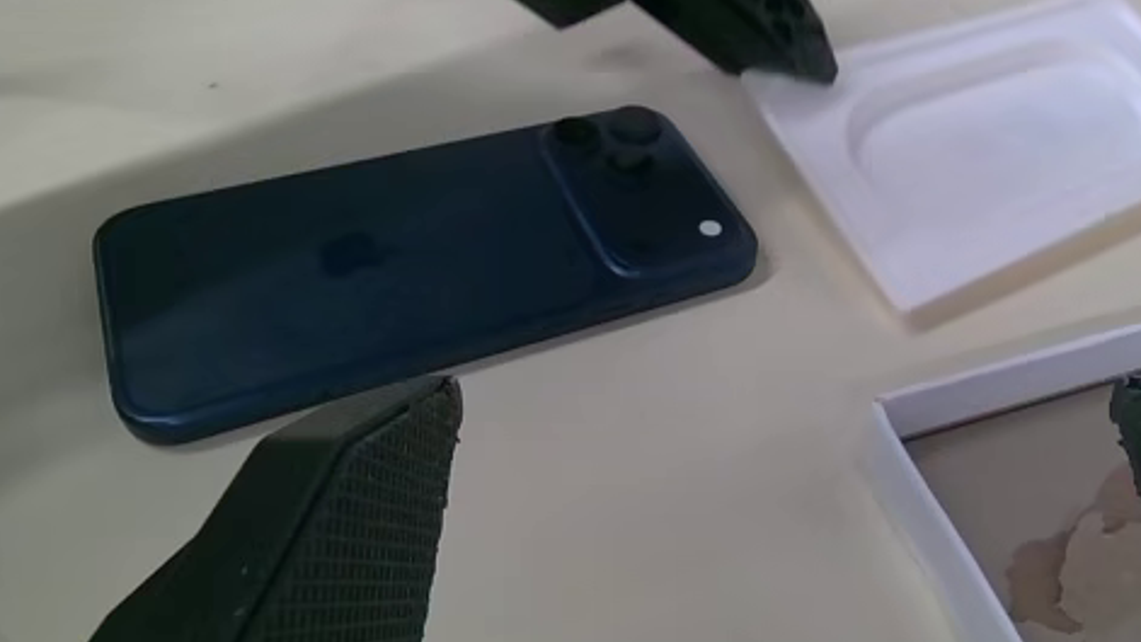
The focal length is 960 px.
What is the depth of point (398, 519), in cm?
8.0
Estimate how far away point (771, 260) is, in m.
0.26
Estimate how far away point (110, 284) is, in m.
0.23
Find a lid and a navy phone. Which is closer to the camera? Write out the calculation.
Lid: pixel (972, 144), depth ≈ 29.5 cm
Navy phone: pixel (272, 296), depth ≈ 23.4 cm
Depths: 23.4 < 29.5
Closer to the camera: navy phone
